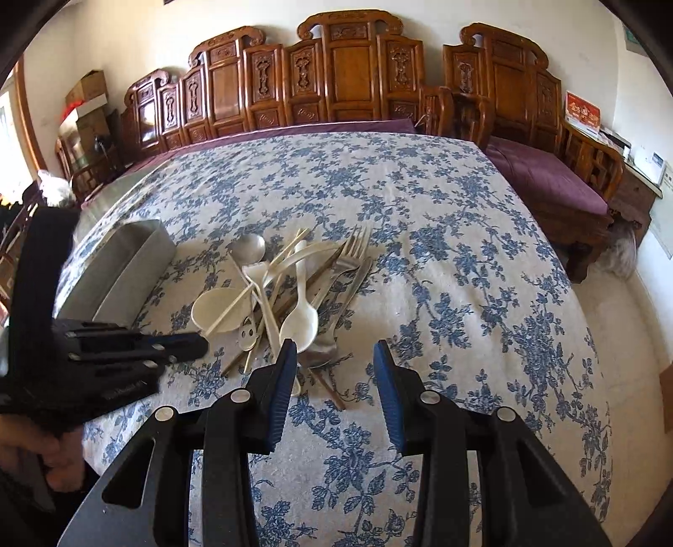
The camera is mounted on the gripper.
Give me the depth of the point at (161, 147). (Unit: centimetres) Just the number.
130
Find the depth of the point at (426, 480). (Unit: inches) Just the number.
2
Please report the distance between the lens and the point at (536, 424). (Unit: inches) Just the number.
6
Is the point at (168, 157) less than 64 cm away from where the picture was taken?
No.
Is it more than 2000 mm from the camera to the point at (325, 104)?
No.
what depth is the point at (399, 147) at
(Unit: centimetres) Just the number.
51
